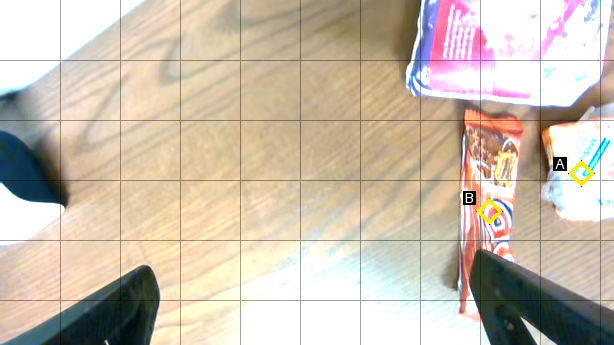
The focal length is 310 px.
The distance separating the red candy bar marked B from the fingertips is 23cm.
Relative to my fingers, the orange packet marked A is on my right.
